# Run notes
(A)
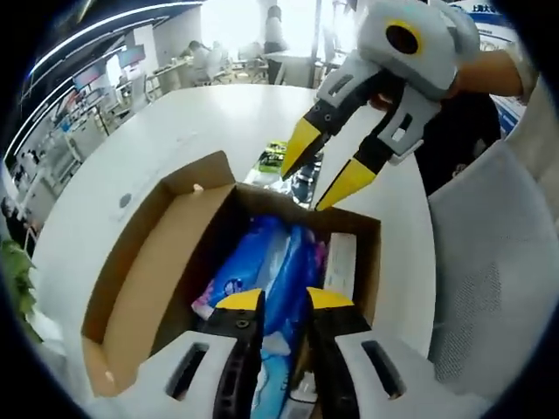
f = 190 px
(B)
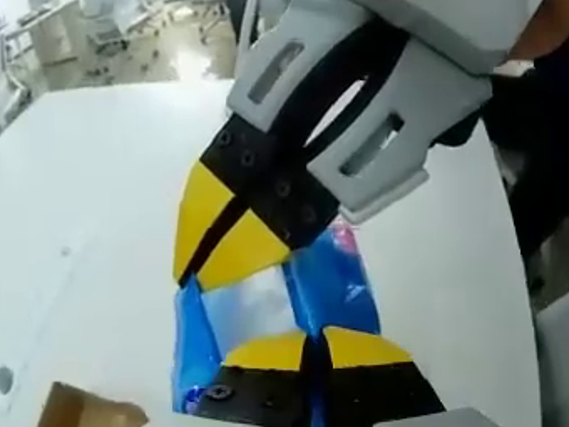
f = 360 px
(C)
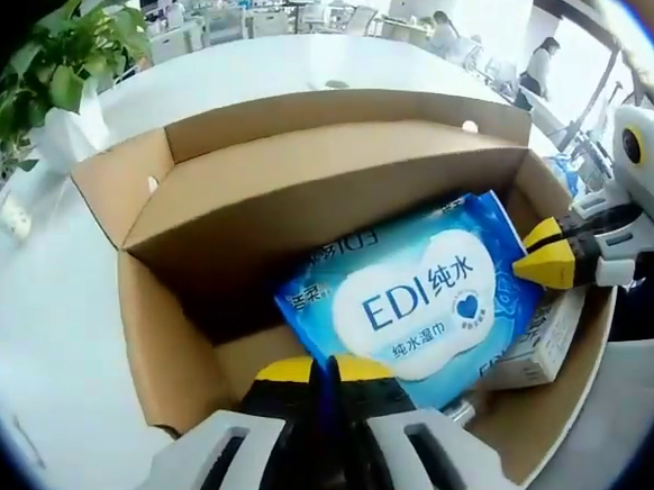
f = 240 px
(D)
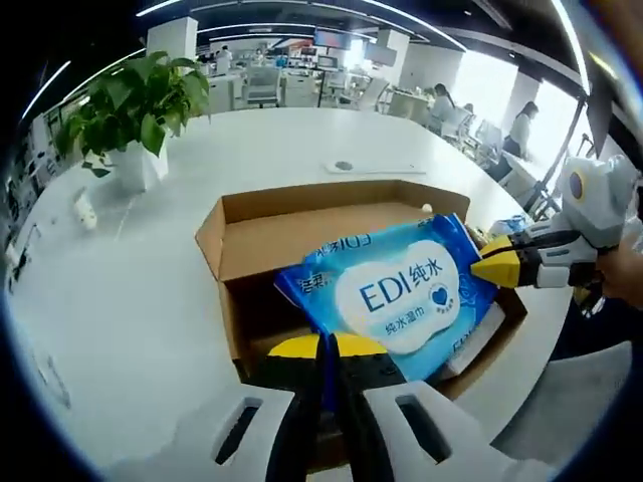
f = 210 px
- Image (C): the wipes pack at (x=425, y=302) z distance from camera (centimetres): 12.0
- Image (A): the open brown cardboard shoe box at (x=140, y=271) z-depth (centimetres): 16.7
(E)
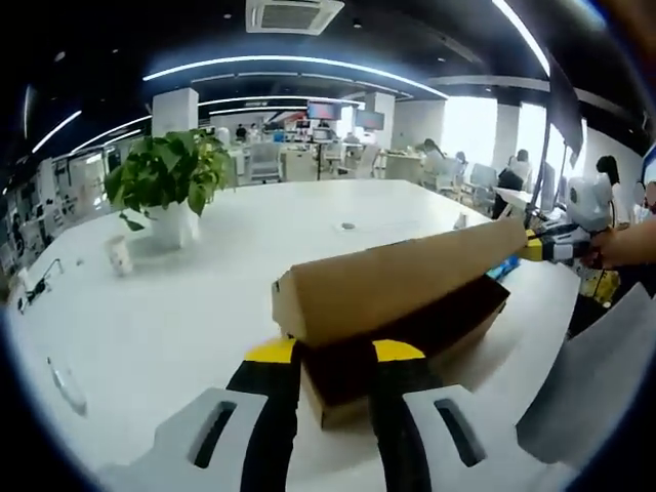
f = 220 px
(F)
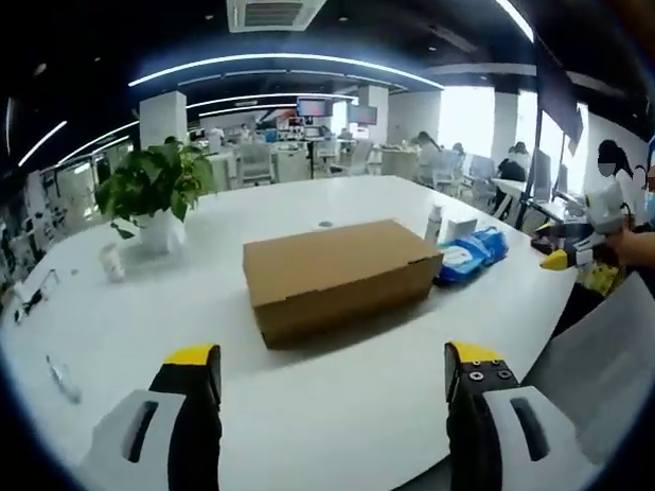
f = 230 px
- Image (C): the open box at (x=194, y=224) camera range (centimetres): 7.7
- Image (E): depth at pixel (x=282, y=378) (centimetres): 7.1
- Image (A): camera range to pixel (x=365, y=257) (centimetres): 16.4
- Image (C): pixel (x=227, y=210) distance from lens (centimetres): 8.0
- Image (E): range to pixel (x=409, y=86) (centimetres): 435.0
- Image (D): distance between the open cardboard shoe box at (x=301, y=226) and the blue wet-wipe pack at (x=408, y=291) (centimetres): 15.5
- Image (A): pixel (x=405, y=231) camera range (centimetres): 25.4
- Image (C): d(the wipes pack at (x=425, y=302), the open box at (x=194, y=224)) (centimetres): 11.8
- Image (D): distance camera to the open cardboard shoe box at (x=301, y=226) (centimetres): 25.5
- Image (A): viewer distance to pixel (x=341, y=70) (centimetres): 11.0
